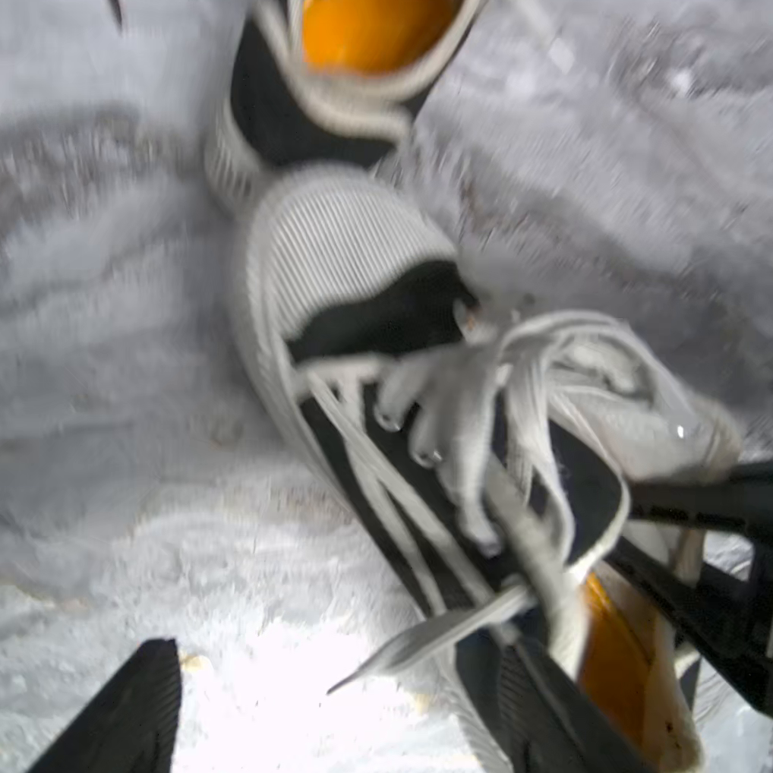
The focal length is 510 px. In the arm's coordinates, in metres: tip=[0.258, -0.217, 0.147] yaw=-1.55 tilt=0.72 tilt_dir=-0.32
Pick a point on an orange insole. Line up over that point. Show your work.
Orange insole: at (383, 14)
Where the gripper would land: (255, 571)
Offset right in the image ≈ 0.040 m
Offset up in the image ≈ 0.221 m
Image right, in the arm's axes = (cos(yaw), sin(yaw)) = (cos(-1.55), sin(-1.55)) = (0.021, -1.000)
Image up, in the arm's axes = (-sin(yaw), cos(yaw)) = (1.000, 0.021)
Move = offset right × image right + offset up × image up = 0.040 × (0.021, -1.000) + 0.221 × (1.000, 0.021) = (0.222, -0.035) m
Goal = tip + move = (0.258, -0.217) + (0.222, -0.035) = (0.480, -0.252) m
Distance to move = √(0.222² + (-0.035)²) = 0.225 m
Lined up before the move (within 0.02 m)? 0.225 ≥ 0.02, so no
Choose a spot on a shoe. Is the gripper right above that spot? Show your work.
Shoe: at (479, 425)
Where the gripper would land: (255, 571)
Offset right in the image ≈ 0.049 m
Offset up in the image ≈ 0.048 m
Image right, in the arm's axes = (cos(yaw), sin(yaw)) = (cos(-1.55), sin(-1.55)) = (0.021, -1.000)
Image up, in the arm's axes = (-sin(yaw), cos(yaw)) = (1.000, 0.021)
Move = offset right × image right + offset up × image up = 0.049 × (0.021, -1.000) + 0.048 × (1.000, 0.021) = (0.049, -0.048) m
Goal = tip + move = (0.258, -0.217) + (0.049, -0.048) = (0.307, -0.265) m
Distance to move = √(0.049² + (-0.048)²) = 0.069 m
Lined up (within 0.02 m)? 0.069 ≥ 0.02, so no
